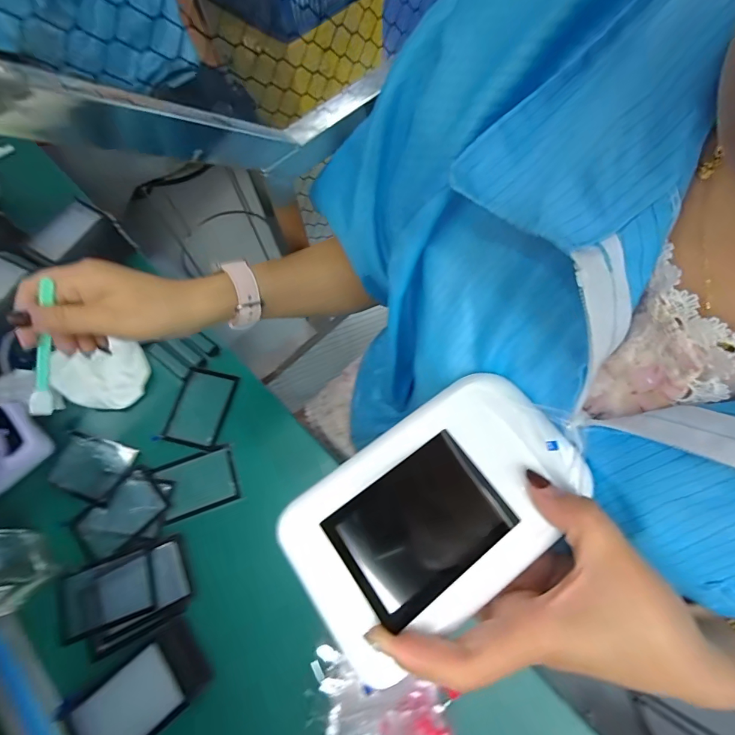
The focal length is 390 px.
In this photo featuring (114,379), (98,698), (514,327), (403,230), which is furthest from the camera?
(114,379)

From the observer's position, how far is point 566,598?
17.2 centimetres

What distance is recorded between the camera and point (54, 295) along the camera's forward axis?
268 mm

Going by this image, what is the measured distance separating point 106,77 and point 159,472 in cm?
32.4

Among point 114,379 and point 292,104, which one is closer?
point 292,104

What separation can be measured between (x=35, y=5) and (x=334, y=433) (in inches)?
18.21

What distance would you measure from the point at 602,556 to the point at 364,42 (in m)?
0.393

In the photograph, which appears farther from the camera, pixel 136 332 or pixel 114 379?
pixel 114 379

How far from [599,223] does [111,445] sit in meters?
0.453

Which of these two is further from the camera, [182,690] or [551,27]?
[182,690]

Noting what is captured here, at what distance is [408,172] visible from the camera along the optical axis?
0.219 metres

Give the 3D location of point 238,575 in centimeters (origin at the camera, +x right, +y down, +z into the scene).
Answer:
(-11.7, 18.9, 35.3)

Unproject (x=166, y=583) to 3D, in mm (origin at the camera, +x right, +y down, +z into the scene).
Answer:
(-180, 194, 349)

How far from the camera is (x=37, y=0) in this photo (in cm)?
18.0

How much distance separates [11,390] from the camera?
41.5 cm

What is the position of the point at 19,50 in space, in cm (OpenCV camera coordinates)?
(-16.7, -15.2, 18.6)

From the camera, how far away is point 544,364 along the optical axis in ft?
0.670

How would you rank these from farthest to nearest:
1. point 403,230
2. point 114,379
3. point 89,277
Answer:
point 114,379
point 89,277
point 403,230

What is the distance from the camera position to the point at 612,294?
0.147 meters

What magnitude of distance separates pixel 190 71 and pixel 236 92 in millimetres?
36

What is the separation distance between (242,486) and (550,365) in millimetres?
306

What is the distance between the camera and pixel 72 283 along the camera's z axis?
0.887ft

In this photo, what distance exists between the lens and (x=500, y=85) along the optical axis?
0.166 meters
